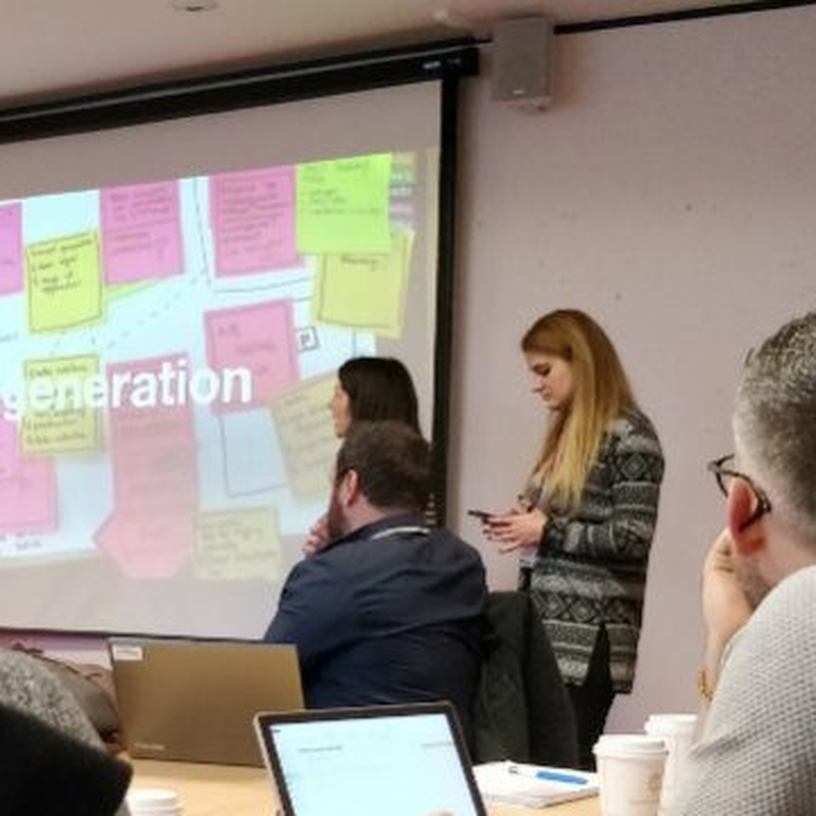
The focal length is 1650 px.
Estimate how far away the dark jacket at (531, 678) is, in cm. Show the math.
Edges: (524, 591), (524, 762)
Physical size parallel to the image plane ≈ 28.6 cm
Size in pixels = 762 − 591 = 171 px
Depth = focal length × physical size ÷ size in pixels = 1650 × 28.6 ÷ 171 = 276.0 cm
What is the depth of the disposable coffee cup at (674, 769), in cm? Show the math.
Edges: (660, 714), (660, 812)
Physical size parallel to the image plane ≈ 13.2 cm
Size in pixels = 812 − 714 = 98 px
Depth = focal length × physical size ÷ size in pixels = 1650 × 13.2 ÷ 98 = 222.2 cm
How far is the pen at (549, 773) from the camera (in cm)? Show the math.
Edges: (508, 769), (590, 779)
Physical size parallel to the image plane ≈ 12.0 cm
Size in pixels = √((590 − 508)² + (779 − 769)²) = 83 px
Depth = focal length × physical size ÷ size in pixels = 1650 × 12.0 ÷ 83 = 238.6 cm
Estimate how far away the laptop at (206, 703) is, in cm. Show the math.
Edges: (115, 700), (304, 705)
Physical size parallel to the image plane ≈ 28.7 cm
Size in pixels = √((304 − 115)² + (705 − 700)²) = 189 px
Depth = focal length × physical size ÷ size in pixels = 1650 × 28.7 ÷ 189 = 250.6 cm
